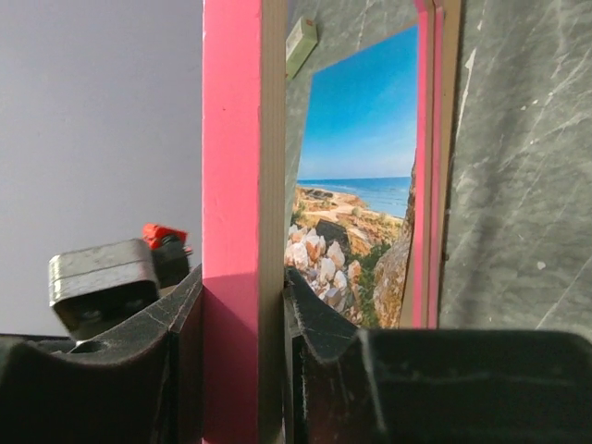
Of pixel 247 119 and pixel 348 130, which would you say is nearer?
pixel 247 119

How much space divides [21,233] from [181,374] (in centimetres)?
80.5

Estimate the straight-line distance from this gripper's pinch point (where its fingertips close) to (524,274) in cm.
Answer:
30.9

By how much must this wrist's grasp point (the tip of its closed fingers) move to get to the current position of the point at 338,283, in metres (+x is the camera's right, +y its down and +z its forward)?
(0.078, 0.073, 0.452)

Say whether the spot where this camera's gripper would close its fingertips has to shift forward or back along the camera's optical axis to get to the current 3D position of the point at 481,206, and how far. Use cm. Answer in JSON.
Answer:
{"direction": "forward", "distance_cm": 26.5}

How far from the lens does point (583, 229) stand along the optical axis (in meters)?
0.331

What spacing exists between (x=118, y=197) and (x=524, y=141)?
696mm

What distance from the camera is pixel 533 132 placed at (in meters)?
0.376

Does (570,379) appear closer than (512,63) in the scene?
Yes

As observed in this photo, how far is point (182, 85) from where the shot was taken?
810 millimetres

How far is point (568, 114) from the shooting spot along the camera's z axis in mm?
352

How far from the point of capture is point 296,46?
0.749 m

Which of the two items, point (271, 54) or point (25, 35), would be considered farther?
point (25, 35)

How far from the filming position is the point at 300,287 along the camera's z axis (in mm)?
113

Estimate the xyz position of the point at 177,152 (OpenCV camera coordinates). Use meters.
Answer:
(-0.250, -0.146, 0.823)

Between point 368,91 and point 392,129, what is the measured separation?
0.093 m

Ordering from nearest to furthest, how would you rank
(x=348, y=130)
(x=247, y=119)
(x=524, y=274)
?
(x=247, y=119)
(x=524, y=274)
(x=348, y=130)

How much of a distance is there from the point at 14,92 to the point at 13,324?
1.429 feet

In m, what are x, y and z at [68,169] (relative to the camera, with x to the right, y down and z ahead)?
(-0.436, -0.100, 0.735)

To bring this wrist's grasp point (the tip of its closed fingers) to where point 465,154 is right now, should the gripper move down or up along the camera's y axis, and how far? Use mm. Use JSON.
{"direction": "up", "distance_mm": 90}

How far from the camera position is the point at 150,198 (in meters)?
0.812

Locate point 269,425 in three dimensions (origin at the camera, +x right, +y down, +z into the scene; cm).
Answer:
(-0.7, 5.6, 11.0)

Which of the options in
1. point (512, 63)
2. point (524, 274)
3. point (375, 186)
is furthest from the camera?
point (375, 186)

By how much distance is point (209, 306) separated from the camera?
11.0cm

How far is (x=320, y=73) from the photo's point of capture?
0.717 meters

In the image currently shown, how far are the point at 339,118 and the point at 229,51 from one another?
562mm

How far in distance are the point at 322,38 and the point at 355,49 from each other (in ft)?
0.414
